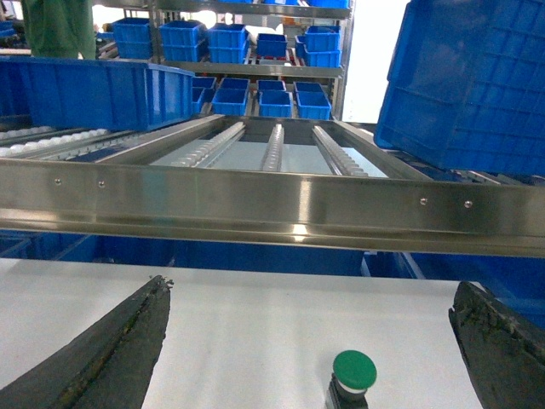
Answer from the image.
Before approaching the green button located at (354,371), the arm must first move 0.055 m right and 0.196 m down.
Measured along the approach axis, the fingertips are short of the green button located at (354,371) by 0.113 m.
